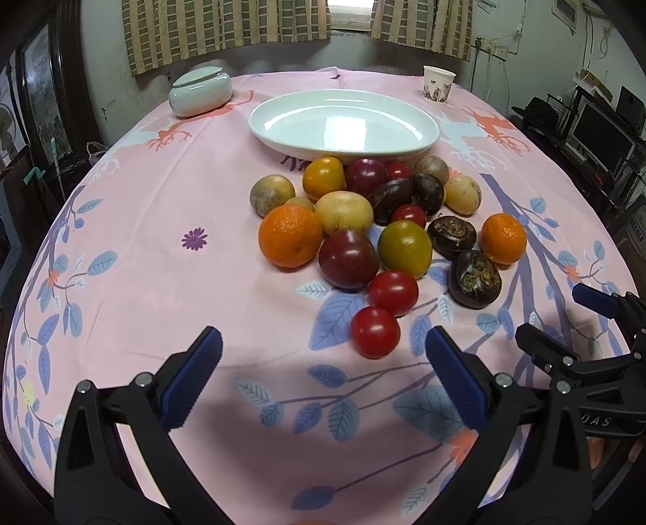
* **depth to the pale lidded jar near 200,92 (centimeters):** 35.2
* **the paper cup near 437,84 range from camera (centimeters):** 38.7
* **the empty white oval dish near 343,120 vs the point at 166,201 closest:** point at 166,201
